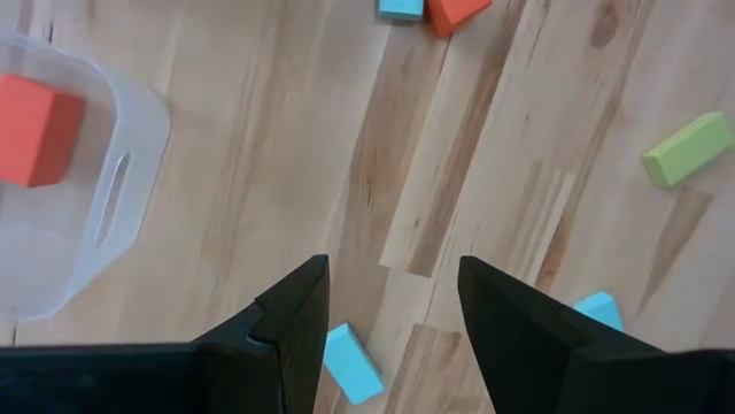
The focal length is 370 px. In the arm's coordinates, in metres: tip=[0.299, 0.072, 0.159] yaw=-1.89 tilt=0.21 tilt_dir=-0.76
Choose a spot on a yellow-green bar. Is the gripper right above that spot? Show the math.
Yellow-green bar: pixel (678, 156)
Spot straight below the gripper: (364, 198)
Offset right in the picture ≈ 0.245 m
Offset up in the picture ≈ 0.029 m
Picture right, in the arm's axes = (cos(yaw), sin(yaw)) = (cos(-1.89), sin(-1.89)) = (-0.314, -0.949)
Picture up, in the arm's axes = (-sin(yaw), cos(yaw)) = (0.949, -0.314)
Move = offset right × picture right + offset up × picture up = 0.245 × (-0.314, -0.949) + 0.029 × (0.949, -0.314) = (-0.049, -0.242) m
New position = tip + move = (0.299, 0.072) + (-0.049, -0.242) = (0.250, -0.170) m
Length of the move = √((-0.049)² + (-0.242)²) = 0.247 m
Lined up (within 0.02 m)? 0.247 ≥ 0.02, so no
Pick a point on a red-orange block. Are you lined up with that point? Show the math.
Red-orange block: pixel (41, 110)
Spot straight below the gripper: (364, 198)
Offset right in the picture ≈ -0.192 m
Offset up in the picture ≈ 0.061 m
Picture right, in the arm's axes = (cos(yaw), sin(yaw)) = (cos(-1.89), sin(-1.89)) = (-0.314, -0.949)
Picture up, in the arm's axes = (-sin(yaw), cos(yaw)) = (0.949, -0.314)
Move = offset right × picture right + offset up × picture up = -0.192 × (-0.314, -0.949) + 0.061 × (0.949, -0.314) = (0.118, 0.163) m
New position = tip + move = (0.299, 0.072) + (0.118, 0.163) = (0.417, 0.235) m
Length of the move = √(0.118² + 0.163²) = 0.201 m
Lined up (within 0.02 m)? 0.201 ≥ 0.02, so no
